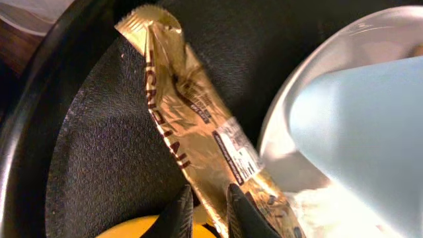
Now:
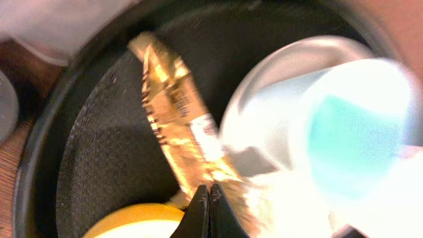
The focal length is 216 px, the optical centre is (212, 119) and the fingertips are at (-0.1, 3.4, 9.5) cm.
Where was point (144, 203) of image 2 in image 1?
[153, 216]
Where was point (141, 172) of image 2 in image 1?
[152, 177]
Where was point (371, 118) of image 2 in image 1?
out of view
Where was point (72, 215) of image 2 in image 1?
[66, 226]
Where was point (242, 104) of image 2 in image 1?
[290, 103]
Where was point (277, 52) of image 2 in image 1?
[345, 28]
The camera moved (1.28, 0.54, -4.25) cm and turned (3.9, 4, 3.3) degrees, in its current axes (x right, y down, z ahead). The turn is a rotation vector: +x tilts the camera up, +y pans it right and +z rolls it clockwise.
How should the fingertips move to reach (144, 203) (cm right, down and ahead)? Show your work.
Match in image 1: (153, 216)
Lens distortion: small
Without the rotation = (153, 216) rotated by (-3.9, -4, -3.3) degrees = (141, 241)
Disparity in y = 241 - 203 = 38 px
Pixels from centre = 241 - 119 = 122 px
Depth = (focal length × move down - pixels from centre × move ahead) / disparity = (216 × 0.54 - 122 × (-4.25)) / 38 = (116.64 - (-518.5)) / 38 = 635.14 / 38 = 16.7 cm
Right of the camera = (x - centre x) × depth / focal length = (144 - 212) × 16.7 / 216 = -5.3 cm
Down from the camera = (y - centre y) × depth / focal length = (203 - 119) × 16.7 / 216 = 6.5 cm
From the fingertips = (right, down, depth) - fingertips = (-5.3, 6.5, 16.7) - (-0.1, 3.4, 9.5) = (-5.2, 3.1, 7.2) cm
Would the fingertips close on that exact spot? no
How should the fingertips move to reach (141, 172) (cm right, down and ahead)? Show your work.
Match in image 1: (152, 177)
Lens distortion: small
Without the rotation = (152, 177) rotated by (-3.9, -4, -3.3) degrees = (138, 199)
Disparity in y = 199 - 172 = 27 px
Pixels from centre = 199 - 119 = 80 px
Depth = (focal length × move down - pixels from centre × move ahead) / disparity = (216 × 0.54 - 80 × (-4.25)) / 27 = (116.64 - (-340)) / 27 = 456.64 / 27 = 16.9 cm
Right of the camera = (x - centre x) × depth / focal length = (141 - 212) × 16.9 / 216 = -5.6 cm
Down from the camera = (y - centre y) × depth / focal length = (172 - 119) × 16.9 / 216 = 4.1 cm
From the fingertips = (right, down, depth) - fingertips = (-5.6, 4.1, 16.9) - (-0.1, 3.4, 9.5) = (-5.5, 0.7, 7.4) cm
Would the fingertips close on that exact spot? no
